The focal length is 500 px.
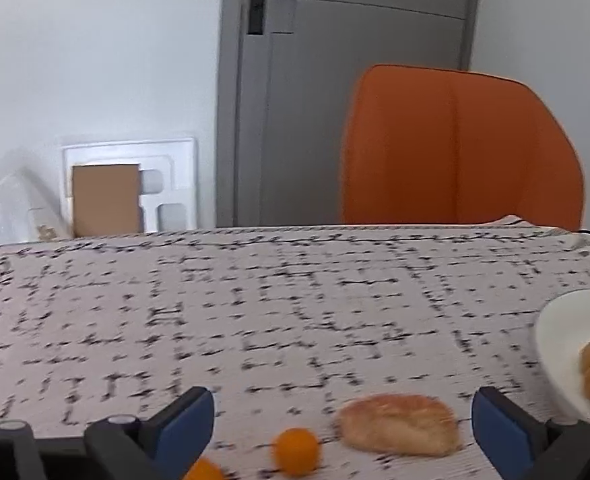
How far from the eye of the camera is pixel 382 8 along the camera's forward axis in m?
1.55

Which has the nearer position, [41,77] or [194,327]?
[194,327]

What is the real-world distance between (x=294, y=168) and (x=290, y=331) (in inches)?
55.62

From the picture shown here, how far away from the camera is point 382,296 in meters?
0.40

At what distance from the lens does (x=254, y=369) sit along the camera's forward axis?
1.004 ft

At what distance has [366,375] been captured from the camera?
306mm

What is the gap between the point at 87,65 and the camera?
4.834 ft

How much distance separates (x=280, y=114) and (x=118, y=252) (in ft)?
4.18

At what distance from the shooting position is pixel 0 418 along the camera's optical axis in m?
0.25

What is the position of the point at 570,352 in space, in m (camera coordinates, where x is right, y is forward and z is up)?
(0.194, 0.310, -0.078)

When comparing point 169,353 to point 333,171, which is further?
point 333,171

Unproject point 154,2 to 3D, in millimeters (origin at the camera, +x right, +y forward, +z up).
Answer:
(-460, 1433, 757)

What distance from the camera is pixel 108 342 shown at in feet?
1.07

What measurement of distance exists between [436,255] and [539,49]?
1136 mm

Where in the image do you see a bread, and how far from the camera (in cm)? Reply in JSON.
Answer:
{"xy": [398, 424], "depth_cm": 25.5}

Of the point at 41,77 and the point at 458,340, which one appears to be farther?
the point at 41,77

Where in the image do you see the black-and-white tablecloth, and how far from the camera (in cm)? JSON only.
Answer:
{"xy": [250, 311], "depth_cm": 36.7}

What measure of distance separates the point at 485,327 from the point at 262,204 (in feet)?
4.69

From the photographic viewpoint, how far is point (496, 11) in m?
1.47
